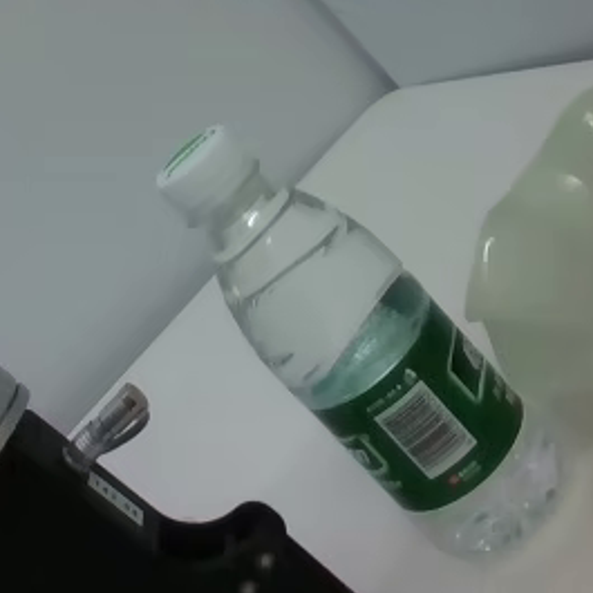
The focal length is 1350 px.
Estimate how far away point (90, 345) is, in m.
0.915
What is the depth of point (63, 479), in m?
0.393
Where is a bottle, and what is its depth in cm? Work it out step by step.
Position in the image: (356, 356)
Edges: (179, 150), (533, 527)
Apparent size = sqrt((533 - 179)^2 + (527 - 150)^2) = 517 px
Real size: about 18.0 cm
Distance = focal length * real size / apparent size = 1350 * 18.0 / 517 = 47.0 cm
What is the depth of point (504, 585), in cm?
46.4
